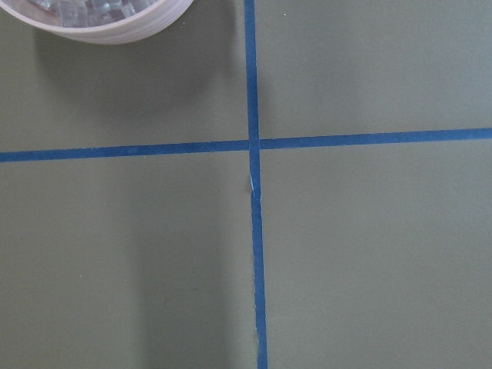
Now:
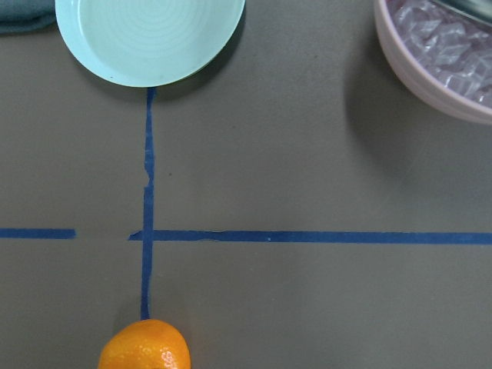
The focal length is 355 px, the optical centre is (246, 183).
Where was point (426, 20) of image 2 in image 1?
out of view
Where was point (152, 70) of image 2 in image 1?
out of view
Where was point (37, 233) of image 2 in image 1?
out of view
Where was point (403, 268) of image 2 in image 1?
[82, 179]
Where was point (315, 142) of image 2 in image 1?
[8, 72]
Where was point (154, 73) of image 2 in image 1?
out of view
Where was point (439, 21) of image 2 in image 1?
out of view
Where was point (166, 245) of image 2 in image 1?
out of view
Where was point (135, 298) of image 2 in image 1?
out of view
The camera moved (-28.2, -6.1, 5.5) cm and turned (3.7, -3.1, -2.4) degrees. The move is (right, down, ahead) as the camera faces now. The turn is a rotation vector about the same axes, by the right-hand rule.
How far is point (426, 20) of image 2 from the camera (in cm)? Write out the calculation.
Match in image 1: out of view, so can't triangulate
Depth by eye ≈ 27.1 cm
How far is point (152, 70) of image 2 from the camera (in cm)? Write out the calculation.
Match in image 1: out of view, so can't triangulate
Depth by eye ≈ 34.1 cm
